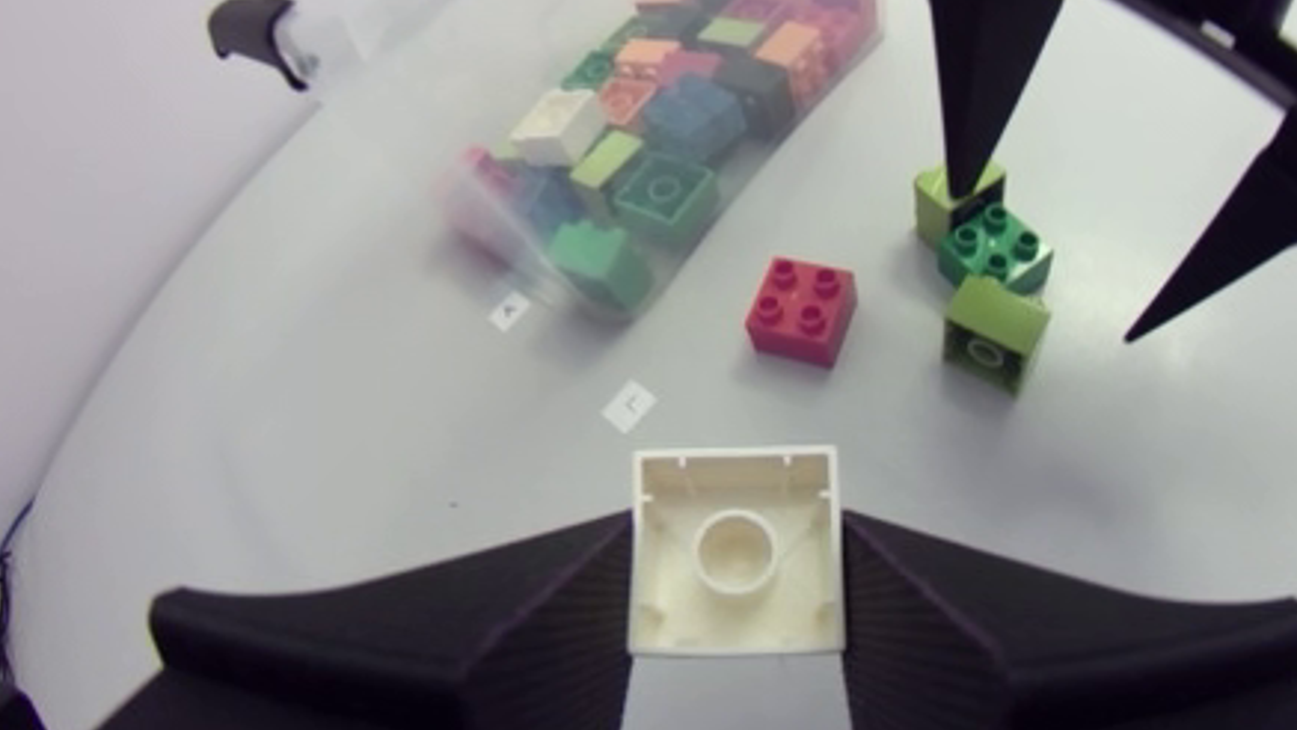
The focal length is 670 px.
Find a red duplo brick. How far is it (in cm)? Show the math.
Location: (799, 310)
Edges: (754, 300), (849, 321)
Size in pixels = sqrt((849 - 754)**2 + (321 - 300)**2) = 97 px
Physical size ~ 3.5 cm
Distance from the camera = focal length * physical size / size in pixels = 670 * 3.5 / 97 = 24.2 cm
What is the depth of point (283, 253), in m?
0.384
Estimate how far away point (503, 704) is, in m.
0.046
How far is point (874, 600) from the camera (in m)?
0.079
